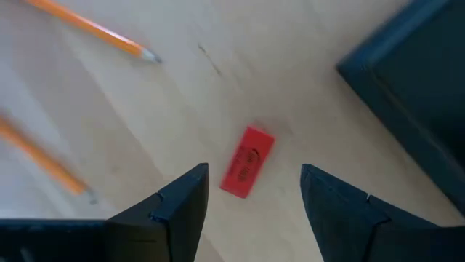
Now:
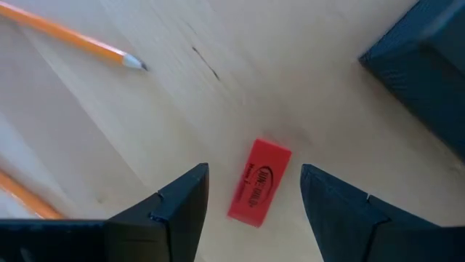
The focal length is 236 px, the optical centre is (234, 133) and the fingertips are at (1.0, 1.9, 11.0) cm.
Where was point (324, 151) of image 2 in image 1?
[301, 139]
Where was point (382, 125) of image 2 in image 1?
[349, 122]
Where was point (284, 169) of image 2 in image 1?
[268, 152]
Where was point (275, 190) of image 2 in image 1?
[260, 168]
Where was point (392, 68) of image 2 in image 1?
[354, 82]
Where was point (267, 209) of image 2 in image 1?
[253, 184]
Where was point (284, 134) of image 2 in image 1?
[270, 123]
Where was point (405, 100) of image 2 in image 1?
[369, 104]
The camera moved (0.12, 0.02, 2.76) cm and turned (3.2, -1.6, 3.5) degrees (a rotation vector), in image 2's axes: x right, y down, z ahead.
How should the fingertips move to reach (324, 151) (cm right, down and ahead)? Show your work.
In image 1: (301, 139)
Lens distortion: small
With the camera's turn undone = (301, 139) rotated by (-3.2, 1.6, -3.5) degrees = (309, 148)
Disparity in x = 309 - 324 = -15 px
Pixels from centre = 309 - 234 = 75 px
Depth = (focal length · move right - pixels from centre · move ahead) / disparity = (236 · 0.12 - 75 · 2.76) / (-15) = (28.32 - 207) / (-15) = -178.68 / (-15) = 11.9 cm
Right of the camera = (x - centre x) · depth / focal length = (324 - 234) · 11.9 / 236 = 4.5 cm
Down from the camera = (y - centre y) · depth / focal length = (151 - 133) · 11.9 / 236 = 0.9 cm
From the fingertips = (right, down, depth) - fingertips = (4.5, 0.9, 11.9) - (1.0, 1.9, 11.0) = (3.5, -1.0, 0.9) cm
Between the fingers? maybe
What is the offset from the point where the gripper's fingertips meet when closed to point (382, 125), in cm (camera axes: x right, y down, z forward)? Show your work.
In image 1: (349, 122)
Lens distortion: small
With the camera's turn undone = (349, 122) rotated by (-3.2, 1.6, -3.5) degrees = (357, 128)
Disparity in x = 357 - 382 = -25 px
Pixels from centre = 357 - 234 = 123 px
Depth = (focal length · move right - pixels from centre · move ahead) / disparity = (236 · 0.12 - 123 · 2.76) / (-25) = (28.32 - 339.48) / (-25) = -311.16 / (-25) = 12.4 cm
Right of the camera = (x - centre x) · depth / focal length = (382 - 234) · 12.4 / 236 = 7.8 cm
Down from the camera = (y - centre y) · depth / focal length = (125 - 133) · 12.4 / 236 = -0.4 cm
From the fingertips = (right, down, depth) - fingertips = (7.8, -0.4, 12.4) - (1.0, 1.9, 11.0) = (6.8, -2.3, 1.4) cm
Between the fingers? no
